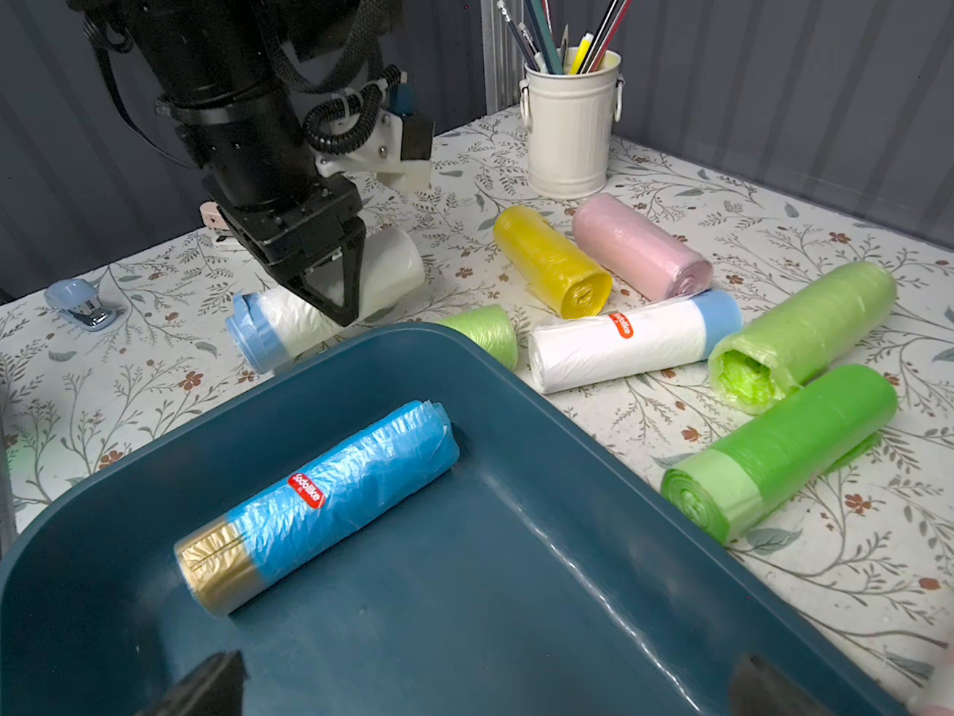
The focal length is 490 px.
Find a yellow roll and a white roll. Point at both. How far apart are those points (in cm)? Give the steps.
Yellow roll: at (567, 280), depth ≈ 38.7 cm
White roll: at (665, 334), depth ≈ 33.8 cm
Gap in the image plane ≈ 7.6 cm
Depth gap = 38.7 − 33.8 = 4.9 cm
Distance = √(gap in the image plane² + depth gap²) = √(7.6² + 4.9²) = 9.0 cm
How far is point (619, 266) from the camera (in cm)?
42.5
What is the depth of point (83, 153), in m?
0.545
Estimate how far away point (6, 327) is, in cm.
46.5
